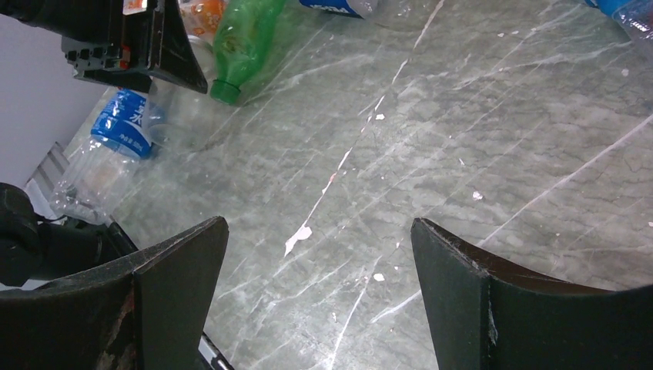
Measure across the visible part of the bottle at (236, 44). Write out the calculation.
Physical size: about 6.1 cm
Opposite edges: (215, 38), (267, 55)
Size in pixels = sqrt((267 - 215)^2 + (55 - 38)^2) = 55 px
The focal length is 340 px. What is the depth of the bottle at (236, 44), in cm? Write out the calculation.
Distance from the camera = focal length * physical size / size in pixels = 340 * 6.1 / 55 = 37.7 cm
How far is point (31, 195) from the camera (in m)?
0.552
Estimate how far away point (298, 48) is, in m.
0.390
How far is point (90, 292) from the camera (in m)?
0.068
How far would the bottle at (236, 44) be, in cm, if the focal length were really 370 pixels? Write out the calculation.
Distance from the camera = focal length * physical size / size in pixels = 370 * 6.1 / 55 = 41.0 cm
